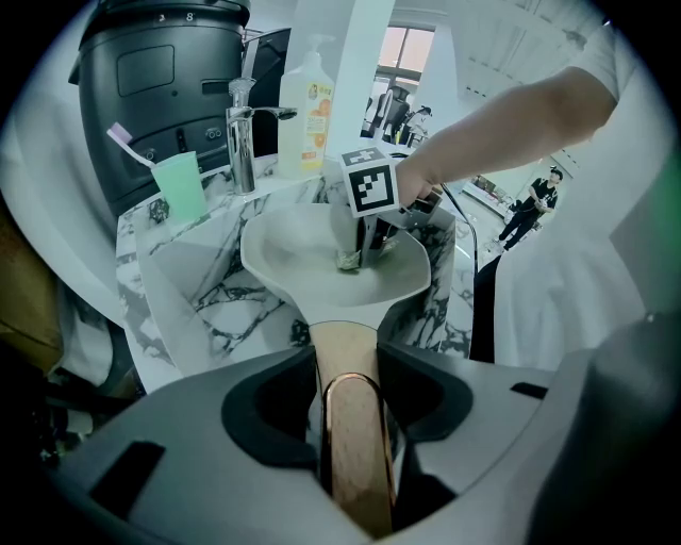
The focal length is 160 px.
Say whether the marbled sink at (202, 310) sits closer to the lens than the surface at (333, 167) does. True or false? true
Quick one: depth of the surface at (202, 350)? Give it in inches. approx. 7.8 in
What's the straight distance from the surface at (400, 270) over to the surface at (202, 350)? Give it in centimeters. approx. 38.1 cm
